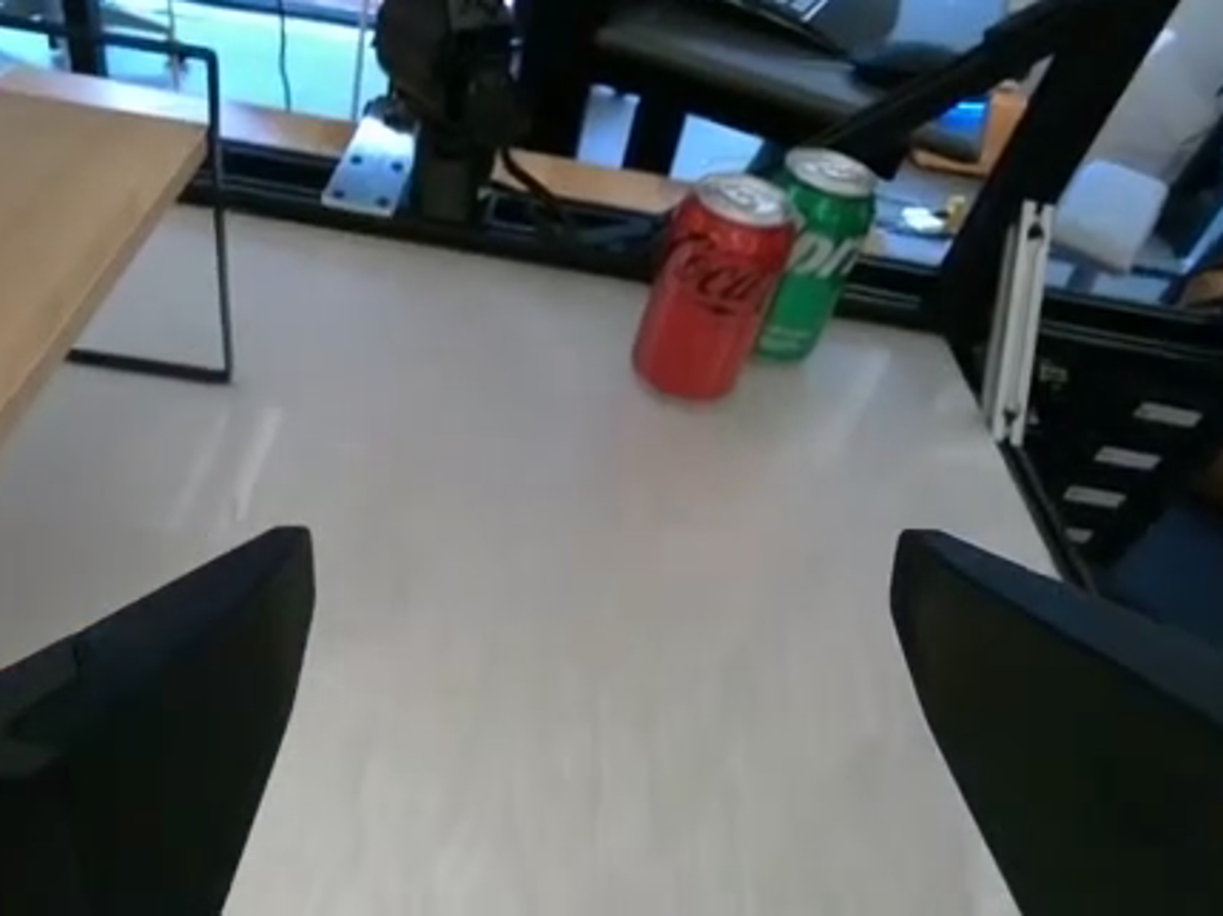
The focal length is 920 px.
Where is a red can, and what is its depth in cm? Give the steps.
Location: (729, 234)
Opposite edges: (671, 394), (753, 176)
Span in the image = √((753 - 671)² + (394 - 176)²) = 233 px
Real span ≈ 12.7 cm
Depth = focal length · real span / span in the image = 920 · 12.7 / 233 = 50.1 cm
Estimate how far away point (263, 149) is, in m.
0.663
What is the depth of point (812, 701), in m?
0.394
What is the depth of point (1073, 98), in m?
0.526
